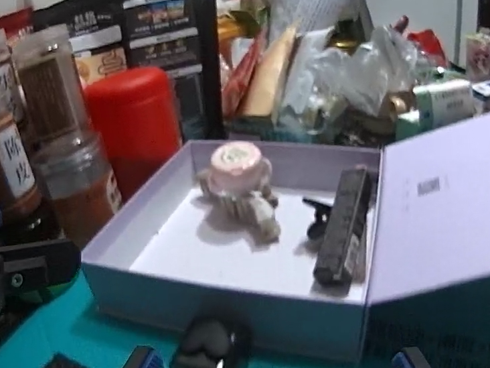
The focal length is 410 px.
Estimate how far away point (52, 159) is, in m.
0.343
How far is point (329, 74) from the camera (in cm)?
50.3
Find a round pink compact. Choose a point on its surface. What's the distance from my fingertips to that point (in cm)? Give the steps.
Where the fingertips would meet: pixel (281, 355), depth ≈ 12.9 cm
Round pink compact: pixel (239, 170), depth ≈ 37.2 cm
Forward = object depth − fingertip depth = 37.2 − 12.9 = 24.3 cm
Right of the fingertips ≈ -3.7 cm
Down from the fingertips ≈ -10.1 cm
Total distance = √(forward² + right² + down²) = √(24.3² + (-3.7)² + (-10.1)²) = 26.6 cm
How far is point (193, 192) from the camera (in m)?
0.477
